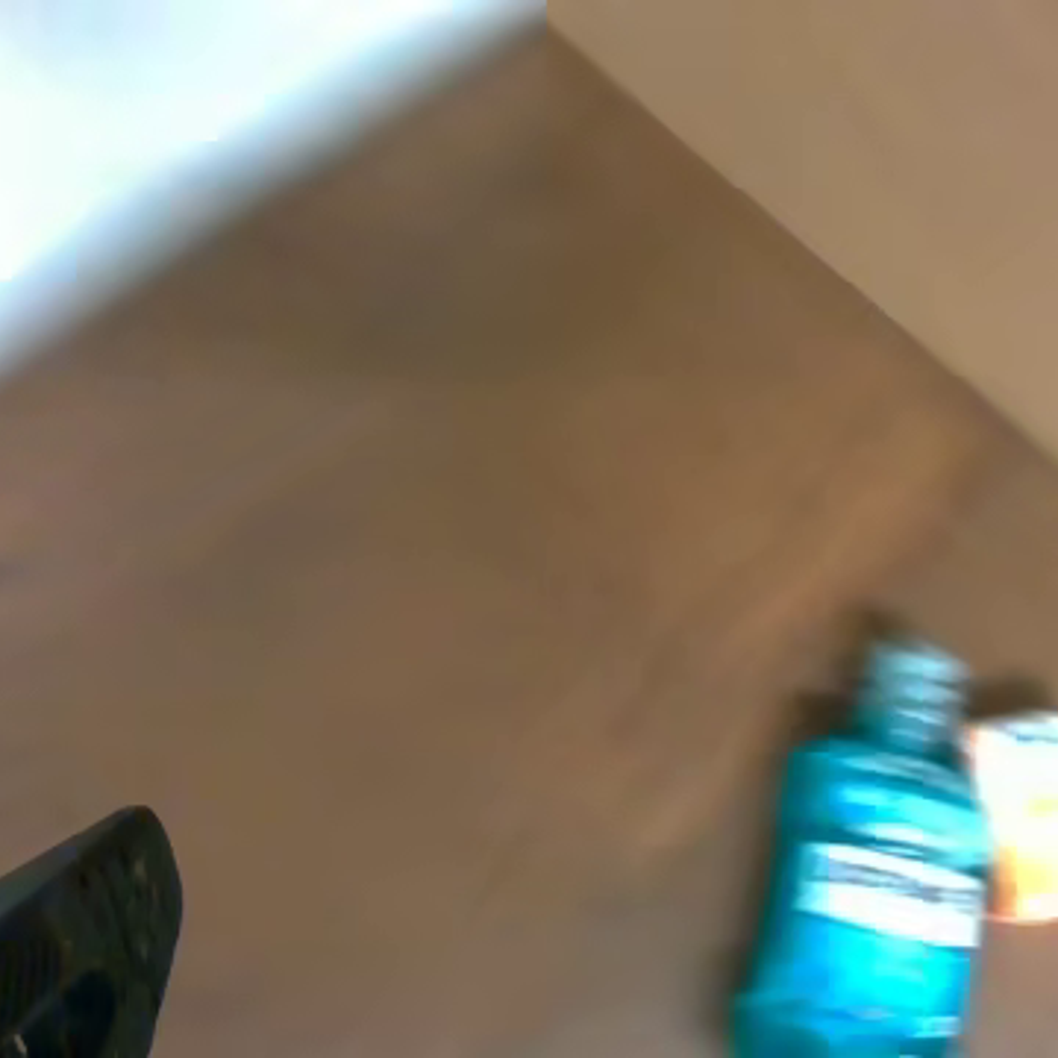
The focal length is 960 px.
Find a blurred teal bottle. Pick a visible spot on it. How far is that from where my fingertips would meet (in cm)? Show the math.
Where the fingertips would meet: at (630, 875), depth ≈ 9.5 cm
Blurred teal bottle: at (874, 886), depth ≈ 34.7 cm
Ahead = object depth − fingertip depth = 34.7 − 9.5 = 25.2 cm
Right of the fingertips ≈ 8.9 cm
Down from the fingertips ≈ 9.7 cm
Straight-line distance = √(ahead² + right² + down²) = √(25.2² + 8.9² + 9.7²) = 28.4 cm
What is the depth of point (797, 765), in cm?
37.3
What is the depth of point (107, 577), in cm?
35.7
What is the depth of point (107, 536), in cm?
36.1
